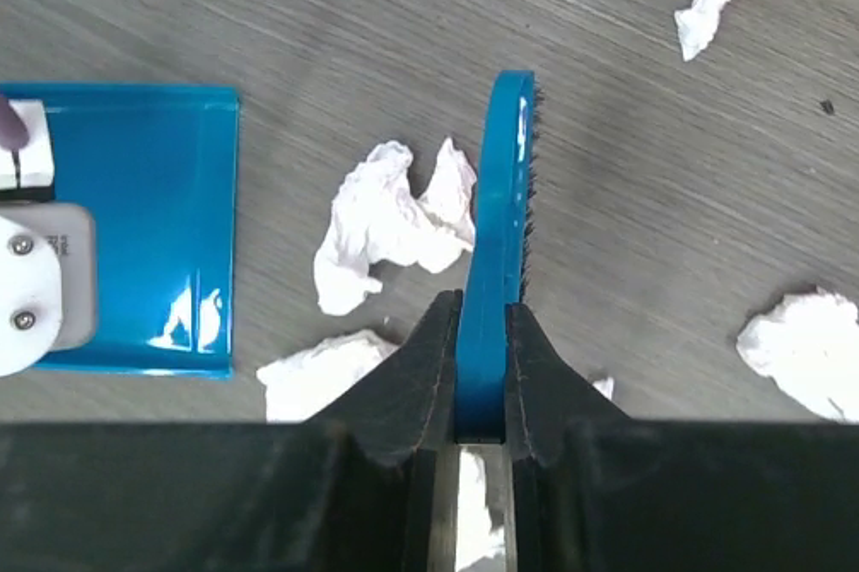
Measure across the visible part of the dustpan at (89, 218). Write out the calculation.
Real size ≈ 12.9 cm
Edge pixels: (87, 370), (92, 84)
Apparent size = √((92 − 87)² + (370 − 84)²) = 286 px
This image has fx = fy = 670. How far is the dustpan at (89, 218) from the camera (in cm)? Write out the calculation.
Distance = focal length × real size / apparent size = 670 × 12.9 / 286 = 30.2 cm
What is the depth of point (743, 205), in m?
0.279
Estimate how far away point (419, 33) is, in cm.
28.9
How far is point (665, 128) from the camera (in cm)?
28.0
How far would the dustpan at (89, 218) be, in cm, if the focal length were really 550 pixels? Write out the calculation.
Distance = focal length × real size / apparent size = 550 × 12.9 / 286 = 24.8 cm
